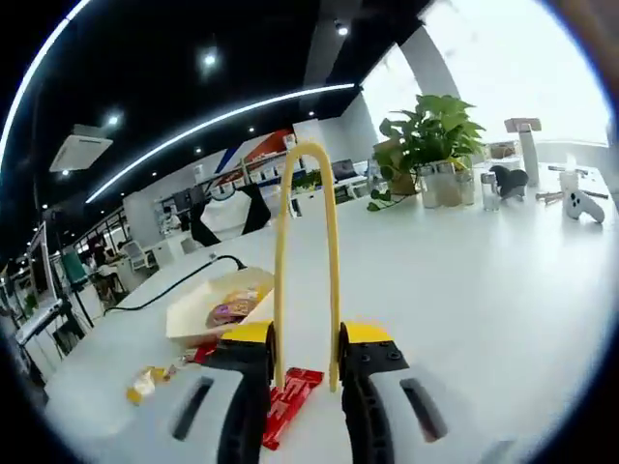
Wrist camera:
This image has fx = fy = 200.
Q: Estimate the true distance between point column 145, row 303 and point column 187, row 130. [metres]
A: 3.721m
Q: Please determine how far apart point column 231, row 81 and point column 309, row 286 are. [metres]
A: 3.406m
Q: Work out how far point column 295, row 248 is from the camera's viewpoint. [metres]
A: 0.535m
